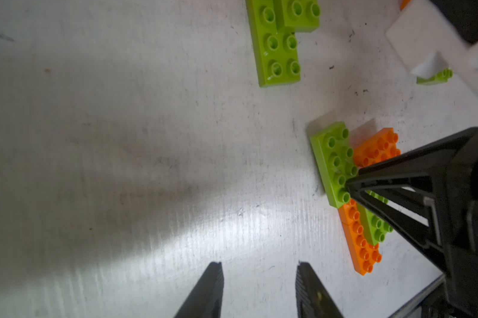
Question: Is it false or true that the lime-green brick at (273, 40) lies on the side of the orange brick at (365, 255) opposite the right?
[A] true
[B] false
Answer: [A] true

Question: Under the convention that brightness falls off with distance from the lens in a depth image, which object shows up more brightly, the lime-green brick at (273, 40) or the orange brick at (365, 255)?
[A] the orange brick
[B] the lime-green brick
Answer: [B] the lime-green brick

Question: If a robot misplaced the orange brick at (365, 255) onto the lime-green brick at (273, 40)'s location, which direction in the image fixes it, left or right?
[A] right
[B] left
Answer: [A] right

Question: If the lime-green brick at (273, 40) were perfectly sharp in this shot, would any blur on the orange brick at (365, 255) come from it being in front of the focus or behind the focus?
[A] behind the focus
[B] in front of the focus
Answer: [A] behind the focus

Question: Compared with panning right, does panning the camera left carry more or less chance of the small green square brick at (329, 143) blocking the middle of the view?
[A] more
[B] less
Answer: [B] less

